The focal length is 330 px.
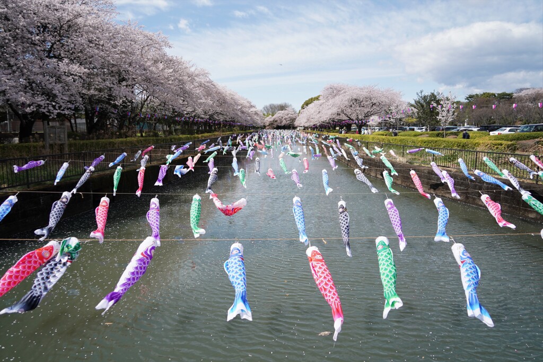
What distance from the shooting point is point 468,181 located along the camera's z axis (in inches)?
453

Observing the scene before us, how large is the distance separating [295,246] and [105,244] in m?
4.69

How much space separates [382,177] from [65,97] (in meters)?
15.6

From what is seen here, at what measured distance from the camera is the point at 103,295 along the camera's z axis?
5.72 m

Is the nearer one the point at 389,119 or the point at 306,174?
the point at 306,174

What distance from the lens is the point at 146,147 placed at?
1595 centimetres

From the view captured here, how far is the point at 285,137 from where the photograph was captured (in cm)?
5447

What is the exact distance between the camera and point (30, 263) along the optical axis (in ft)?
11.1

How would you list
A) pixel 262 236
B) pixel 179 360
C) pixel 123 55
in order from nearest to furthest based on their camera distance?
1. pixel 179 360
2. pixel 262 236
3. pixel 123 55

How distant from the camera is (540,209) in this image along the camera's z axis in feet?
17.4

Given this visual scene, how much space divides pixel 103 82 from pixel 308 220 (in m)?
14.4

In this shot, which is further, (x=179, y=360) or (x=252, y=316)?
(x=252, y=316)

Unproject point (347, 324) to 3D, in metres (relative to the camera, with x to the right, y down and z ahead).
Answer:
(1.15, 2.19, 5.01)

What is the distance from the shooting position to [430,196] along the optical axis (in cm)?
1327

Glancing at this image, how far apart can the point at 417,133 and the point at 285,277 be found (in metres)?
25.7

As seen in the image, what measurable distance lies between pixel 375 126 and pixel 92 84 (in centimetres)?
4349

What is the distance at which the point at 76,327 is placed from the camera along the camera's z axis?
4.85 m

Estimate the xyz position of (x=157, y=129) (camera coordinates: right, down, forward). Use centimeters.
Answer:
(-1848, -844, 5328)

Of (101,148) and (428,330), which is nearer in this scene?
(428,330)

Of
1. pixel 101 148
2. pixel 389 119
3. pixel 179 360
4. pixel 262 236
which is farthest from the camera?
pixel 389 119

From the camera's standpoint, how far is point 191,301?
558 centimetres

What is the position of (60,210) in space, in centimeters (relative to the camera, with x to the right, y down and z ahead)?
(-332, 46, 514)

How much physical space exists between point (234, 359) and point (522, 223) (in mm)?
9095
